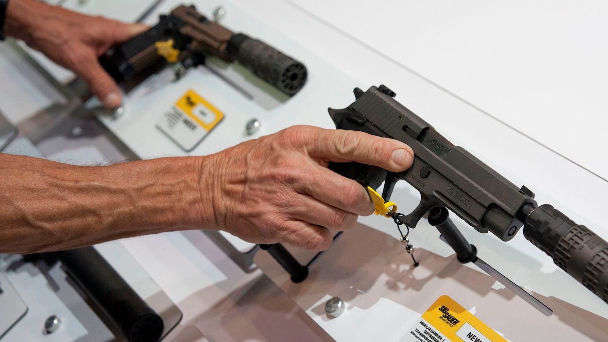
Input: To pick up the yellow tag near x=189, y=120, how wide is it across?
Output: 6 centimeters
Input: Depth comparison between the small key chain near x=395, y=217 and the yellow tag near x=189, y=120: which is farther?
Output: the yellow tag
